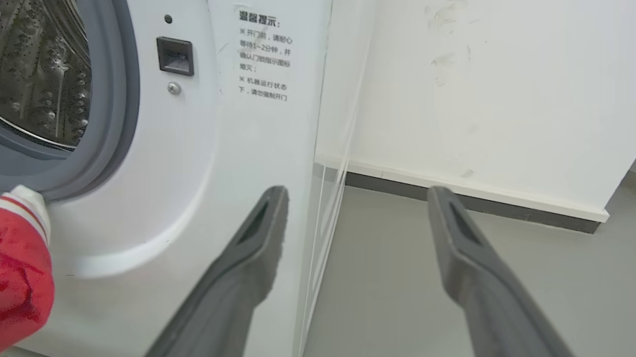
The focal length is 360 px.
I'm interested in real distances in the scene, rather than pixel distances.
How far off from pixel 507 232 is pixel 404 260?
0.305m

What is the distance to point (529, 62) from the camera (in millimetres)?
700

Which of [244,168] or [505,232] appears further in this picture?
[505,232]

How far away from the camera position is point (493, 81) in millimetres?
740

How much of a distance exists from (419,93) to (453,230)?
766mm

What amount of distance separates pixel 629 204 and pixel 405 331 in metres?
0.909

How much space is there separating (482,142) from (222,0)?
0.766m

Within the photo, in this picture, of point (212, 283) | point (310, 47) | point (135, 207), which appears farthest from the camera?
point (135, 207)

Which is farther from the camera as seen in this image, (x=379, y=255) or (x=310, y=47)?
(x=379, y=255)

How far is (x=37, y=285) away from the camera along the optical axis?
28.5cm

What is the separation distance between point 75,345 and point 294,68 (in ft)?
1.581

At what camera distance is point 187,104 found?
256 mm

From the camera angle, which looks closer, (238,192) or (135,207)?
(238,192)

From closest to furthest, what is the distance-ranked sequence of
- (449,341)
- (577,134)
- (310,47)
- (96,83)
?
(310,47)
(96,83)
(449,341)
(577,134)

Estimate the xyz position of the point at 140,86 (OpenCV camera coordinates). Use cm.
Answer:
(-12.4, -6.5, 25.9)

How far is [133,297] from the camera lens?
14.59 inches

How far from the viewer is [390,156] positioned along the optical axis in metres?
0.902

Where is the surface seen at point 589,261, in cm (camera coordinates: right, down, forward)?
(64.4, 19.9, 77.7)

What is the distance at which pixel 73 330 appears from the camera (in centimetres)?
44.1

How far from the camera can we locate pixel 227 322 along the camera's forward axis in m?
0.072

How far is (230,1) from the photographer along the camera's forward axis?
0.193 meters

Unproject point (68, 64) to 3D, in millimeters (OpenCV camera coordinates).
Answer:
(-398, -183, 594)

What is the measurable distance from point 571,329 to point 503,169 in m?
0.379
